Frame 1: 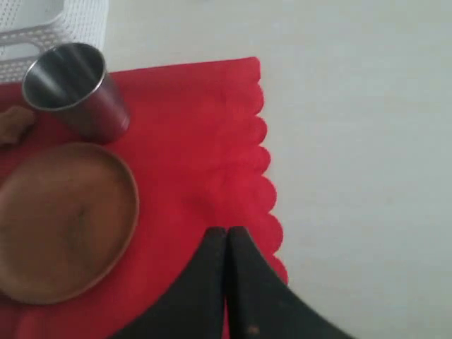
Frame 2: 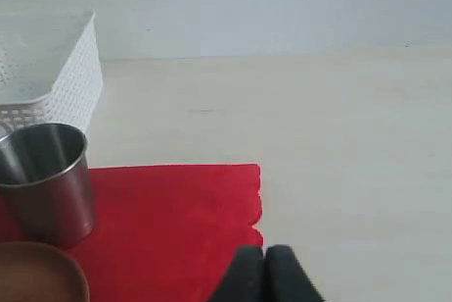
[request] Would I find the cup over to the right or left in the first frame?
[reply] Left.
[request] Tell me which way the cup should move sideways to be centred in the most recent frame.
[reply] Right.
